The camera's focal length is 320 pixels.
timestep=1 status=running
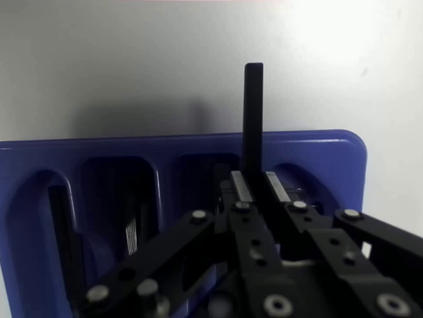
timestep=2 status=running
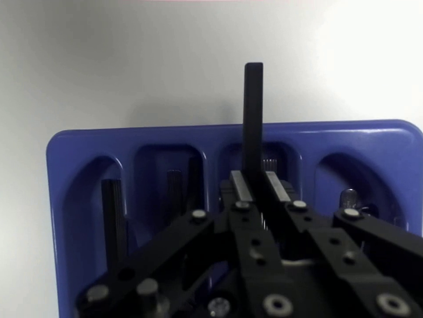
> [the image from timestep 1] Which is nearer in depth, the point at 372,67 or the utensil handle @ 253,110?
The utensil handle @ 253,110
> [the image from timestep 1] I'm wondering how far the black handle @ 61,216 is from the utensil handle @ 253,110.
20.2 cm
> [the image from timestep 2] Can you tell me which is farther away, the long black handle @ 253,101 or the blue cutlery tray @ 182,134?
The blue cutlery tray
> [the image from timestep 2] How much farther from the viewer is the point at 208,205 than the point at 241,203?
10.7 cm
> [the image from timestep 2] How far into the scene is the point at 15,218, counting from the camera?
32.9 cm
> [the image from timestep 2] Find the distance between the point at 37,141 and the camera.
31.6 cm
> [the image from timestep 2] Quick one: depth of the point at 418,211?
21.4 cm
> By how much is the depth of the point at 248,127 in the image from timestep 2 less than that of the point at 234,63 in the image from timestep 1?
8.2 cm
